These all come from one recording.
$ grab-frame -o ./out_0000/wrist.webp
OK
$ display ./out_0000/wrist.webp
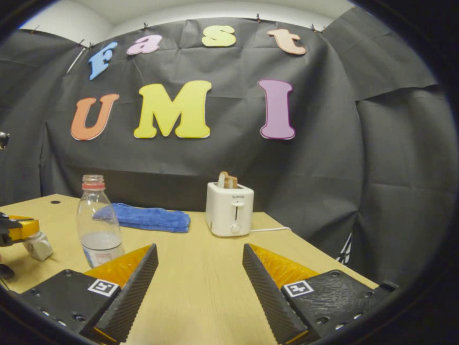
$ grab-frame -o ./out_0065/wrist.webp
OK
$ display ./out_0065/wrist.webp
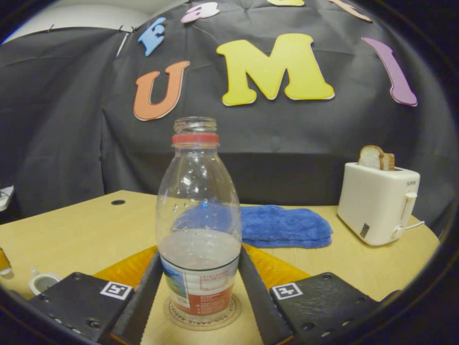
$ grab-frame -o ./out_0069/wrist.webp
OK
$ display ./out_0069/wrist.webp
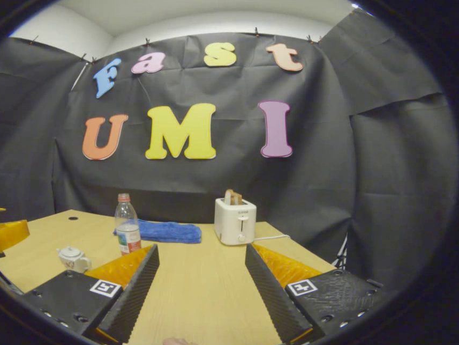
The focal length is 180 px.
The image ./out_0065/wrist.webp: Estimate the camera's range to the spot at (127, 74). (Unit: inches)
25.8 inches.
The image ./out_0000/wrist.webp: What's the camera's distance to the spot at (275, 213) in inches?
29.4 inches.
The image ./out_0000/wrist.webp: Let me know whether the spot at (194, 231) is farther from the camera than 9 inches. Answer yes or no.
Yes.
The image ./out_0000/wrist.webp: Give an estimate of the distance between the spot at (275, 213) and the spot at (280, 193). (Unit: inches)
4.1 inches.
